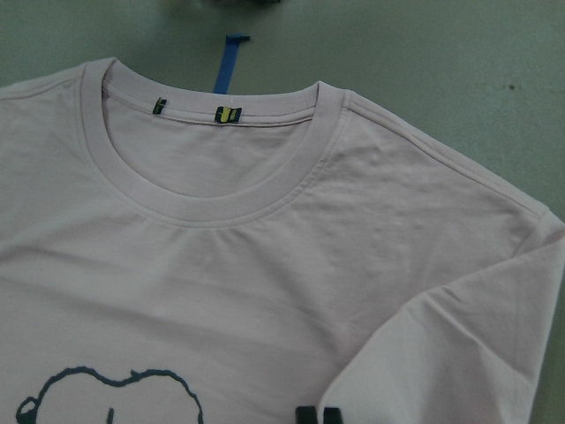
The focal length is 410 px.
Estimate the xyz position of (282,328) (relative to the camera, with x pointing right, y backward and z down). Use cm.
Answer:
(0.0, -23.0, 6.6)

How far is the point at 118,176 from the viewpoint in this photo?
0.900ft

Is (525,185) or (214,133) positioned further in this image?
(214,133)

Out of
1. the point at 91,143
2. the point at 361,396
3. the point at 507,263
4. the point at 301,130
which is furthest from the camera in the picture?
the point at 91,143

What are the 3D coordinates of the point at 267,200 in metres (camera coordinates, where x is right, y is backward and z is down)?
(-0.010, -0.254, -0.007)

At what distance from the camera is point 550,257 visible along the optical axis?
22.1cm

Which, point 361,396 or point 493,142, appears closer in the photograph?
point 361,396

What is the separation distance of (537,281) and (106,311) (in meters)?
0.247

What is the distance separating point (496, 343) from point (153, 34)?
304mm

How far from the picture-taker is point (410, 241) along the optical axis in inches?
9.21

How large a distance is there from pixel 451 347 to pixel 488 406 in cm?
3.2

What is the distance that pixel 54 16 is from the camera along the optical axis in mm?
326

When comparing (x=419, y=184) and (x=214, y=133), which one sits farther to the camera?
(x=214, y=133)

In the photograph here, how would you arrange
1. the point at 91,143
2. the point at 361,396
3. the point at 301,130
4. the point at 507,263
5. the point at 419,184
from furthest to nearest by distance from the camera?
the point at 91,143, the point at 301,130, the point at 419,184, the point at 507,263, the point at 361,396

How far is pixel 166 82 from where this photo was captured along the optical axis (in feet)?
0.955

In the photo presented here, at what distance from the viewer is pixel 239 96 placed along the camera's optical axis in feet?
0.914

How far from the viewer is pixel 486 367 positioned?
0.689ft

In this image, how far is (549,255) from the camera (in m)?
0.221

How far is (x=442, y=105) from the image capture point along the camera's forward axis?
0.840 ft

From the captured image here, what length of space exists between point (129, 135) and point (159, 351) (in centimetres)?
14.5

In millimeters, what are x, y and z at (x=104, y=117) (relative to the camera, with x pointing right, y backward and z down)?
(-127, -290, -66)

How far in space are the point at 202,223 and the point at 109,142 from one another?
3.70 inches

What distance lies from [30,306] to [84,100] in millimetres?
147
